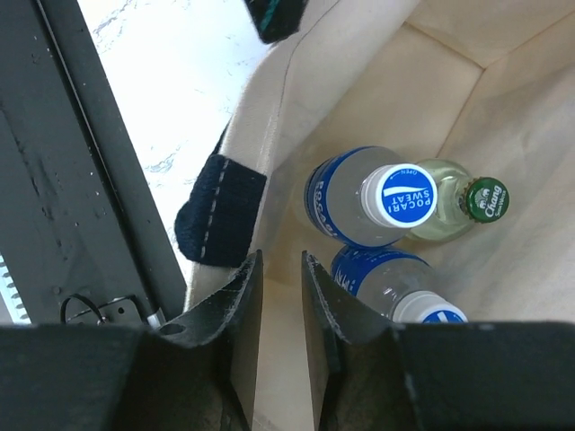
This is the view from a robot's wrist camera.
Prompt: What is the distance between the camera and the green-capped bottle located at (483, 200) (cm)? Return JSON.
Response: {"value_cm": 20.2}

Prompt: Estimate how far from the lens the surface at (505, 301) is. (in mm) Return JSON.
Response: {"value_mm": 187}

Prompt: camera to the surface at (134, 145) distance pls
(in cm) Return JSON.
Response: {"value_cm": 34.6}

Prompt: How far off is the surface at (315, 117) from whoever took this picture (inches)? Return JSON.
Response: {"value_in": 7.6}

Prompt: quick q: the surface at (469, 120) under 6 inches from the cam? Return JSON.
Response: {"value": false}

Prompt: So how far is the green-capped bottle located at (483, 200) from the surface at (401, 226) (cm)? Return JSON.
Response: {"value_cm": 7.7}

